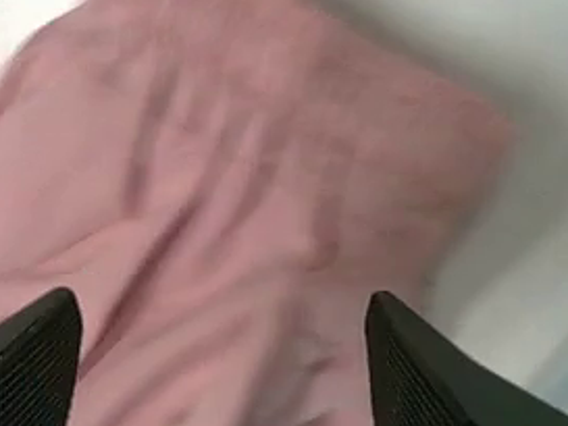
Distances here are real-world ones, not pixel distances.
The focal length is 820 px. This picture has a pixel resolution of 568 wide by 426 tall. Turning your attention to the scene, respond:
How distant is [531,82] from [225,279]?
108mm

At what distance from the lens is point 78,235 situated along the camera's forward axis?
256 millimetres

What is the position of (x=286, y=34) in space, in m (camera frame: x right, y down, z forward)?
(0.000, -0.049, 0.226)

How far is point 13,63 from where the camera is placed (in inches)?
10.01

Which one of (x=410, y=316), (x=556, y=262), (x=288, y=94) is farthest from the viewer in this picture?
(x=556, y=262)

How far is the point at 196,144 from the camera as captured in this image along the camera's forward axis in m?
0.239

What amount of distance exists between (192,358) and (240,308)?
2.2 cm

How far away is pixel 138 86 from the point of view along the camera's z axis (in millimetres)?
241

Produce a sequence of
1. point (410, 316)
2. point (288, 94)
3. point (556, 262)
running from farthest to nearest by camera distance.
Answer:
point (556, 262) > point (288, 94) > point (410, 316)

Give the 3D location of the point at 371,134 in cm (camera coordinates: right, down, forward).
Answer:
(2.4, -2.2, 23.0)

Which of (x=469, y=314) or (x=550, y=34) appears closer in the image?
(x=550, y=34)

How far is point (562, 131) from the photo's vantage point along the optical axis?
24.8cm

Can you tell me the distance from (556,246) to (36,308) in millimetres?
179

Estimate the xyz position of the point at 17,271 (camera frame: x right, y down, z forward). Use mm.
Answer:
(-88, 19, 267)

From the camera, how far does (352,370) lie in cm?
25.3

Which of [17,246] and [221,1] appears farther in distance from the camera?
[17,246]

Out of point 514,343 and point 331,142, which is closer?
point 331,142

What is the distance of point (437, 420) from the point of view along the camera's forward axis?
9.7cm

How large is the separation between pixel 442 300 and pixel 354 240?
0.056 metres

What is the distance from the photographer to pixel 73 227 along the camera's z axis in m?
0.255

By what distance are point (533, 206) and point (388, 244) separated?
0.053m

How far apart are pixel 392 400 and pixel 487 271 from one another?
0.500 feet

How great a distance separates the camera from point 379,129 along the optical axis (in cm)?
23.0
